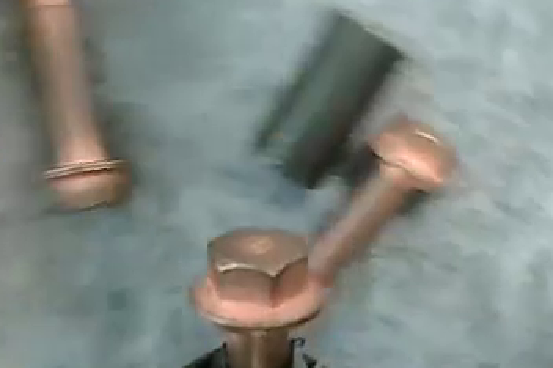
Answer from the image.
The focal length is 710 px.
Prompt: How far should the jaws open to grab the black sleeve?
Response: 0.017 metres

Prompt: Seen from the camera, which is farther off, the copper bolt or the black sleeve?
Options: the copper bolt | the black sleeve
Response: the black sleeve

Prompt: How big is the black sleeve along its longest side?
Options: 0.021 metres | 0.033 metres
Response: 0.033 metres

